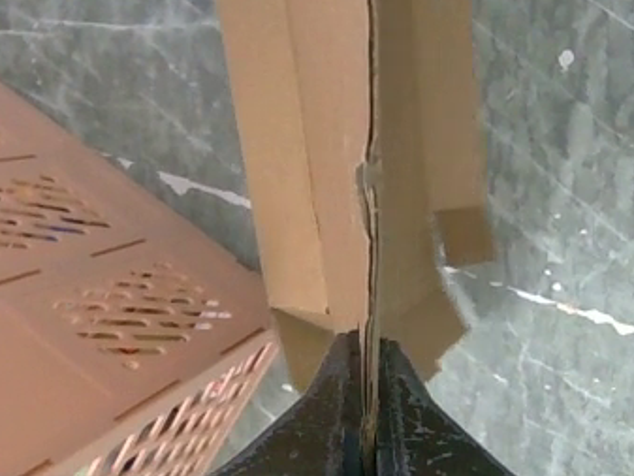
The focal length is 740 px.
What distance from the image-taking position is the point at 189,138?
432 mm

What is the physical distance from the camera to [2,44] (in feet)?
1.552

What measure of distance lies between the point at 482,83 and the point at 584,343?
140 mm

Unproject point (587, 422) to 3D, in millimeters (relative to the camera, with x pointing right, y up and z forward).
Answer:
(140, -96, 368)

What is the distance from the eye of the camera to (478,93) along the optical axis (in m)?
0.361

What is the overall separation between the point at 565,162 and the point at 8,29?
34.3cm

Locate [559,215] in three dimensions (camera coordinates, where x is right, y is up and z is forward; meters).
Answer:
(0.120, 0.011, 0.356)

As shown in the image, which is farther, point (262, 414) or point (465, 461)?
point (262, 414)

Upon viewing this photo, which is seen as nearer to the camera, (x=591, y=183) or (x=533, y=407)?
(x=591, y=183)

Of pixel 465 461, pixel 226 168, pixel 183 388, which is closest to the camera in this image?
pixel 465 461

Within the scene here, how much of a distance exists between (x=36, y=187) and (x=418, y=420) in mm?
339

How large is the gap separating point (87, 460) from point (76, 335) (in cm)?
6.0

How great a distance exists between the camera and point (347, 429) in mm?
94

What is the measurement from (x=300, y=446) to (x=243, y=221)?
34.6 centimetres

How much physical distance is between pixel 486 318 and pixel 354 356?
268mm

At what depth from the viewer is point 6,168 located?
15.44 inches

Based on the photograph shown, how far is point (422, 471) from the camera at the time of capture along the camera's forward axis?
79 millimetres

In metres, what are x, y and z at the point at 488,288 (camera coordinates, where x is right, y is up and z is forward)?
(0.089, -0.026, 0.377)

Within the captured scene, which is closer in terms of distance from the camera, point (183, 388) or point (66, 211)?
point (183, 388)

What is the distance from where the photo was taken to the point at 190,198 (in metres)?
0.439

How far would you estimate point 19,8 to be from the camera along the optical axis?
0.463m

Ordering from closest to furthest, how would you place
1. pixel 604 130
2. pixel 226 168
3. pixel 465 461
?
pixel 465 461 → pixel 604 130 → pixel 226 168

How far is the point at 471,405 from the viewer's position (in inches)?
15.45
